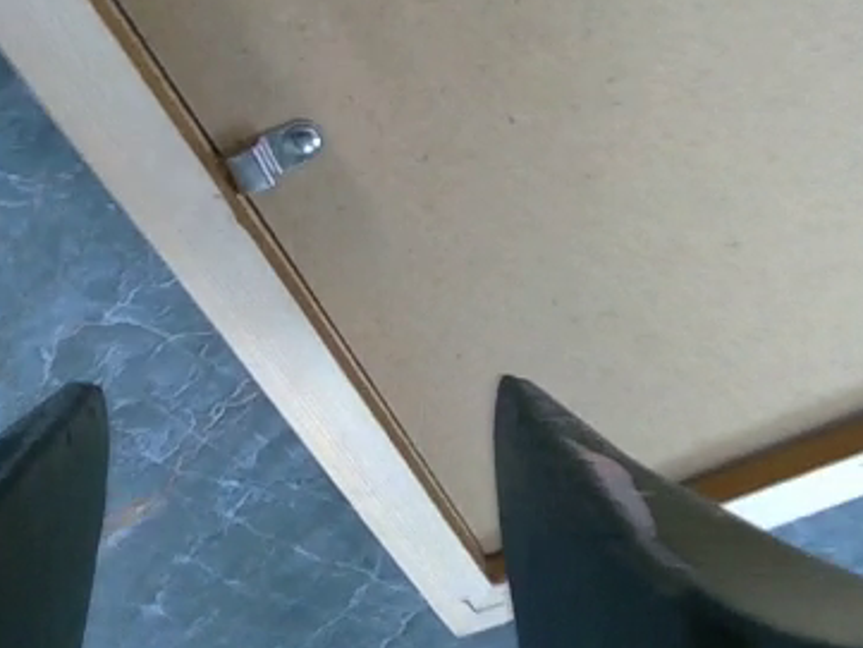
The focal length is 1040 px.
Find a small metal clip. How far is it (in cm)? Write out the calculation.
Location: (273, 151)
Endpoints: (235, 182), (316, 126)
Size in the image = sqrt((316 - 235)^2 + (182 - 126)^2) = 98 px
Physical size: about 1.5 cm
Distance = focal length * physical size / size in the image = 1040 * 1.5 / 98 = 15.9 cm
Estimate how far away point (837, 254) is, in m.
0.19
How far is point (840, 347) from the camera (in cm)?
20.5
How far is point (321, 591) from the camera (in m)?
0.26
